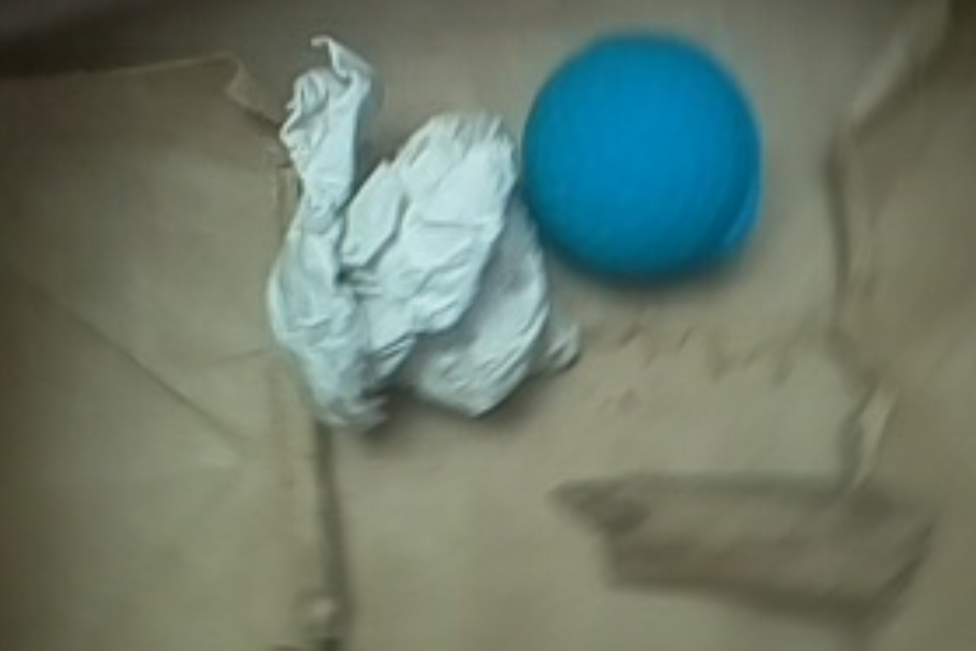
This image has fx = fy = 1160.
### Find the true width of the wood chip. Use millimetres.
22 millimeters

### How far away does the white paper wad sit from the point where this was shot, in millimetres?
173 millimeters

### How long would the wood chip be if I held it up to a ruler, in millimetres?
56 millimeters

### Depth of the blue ball from the viewer, in millimetres?
181 millimeters

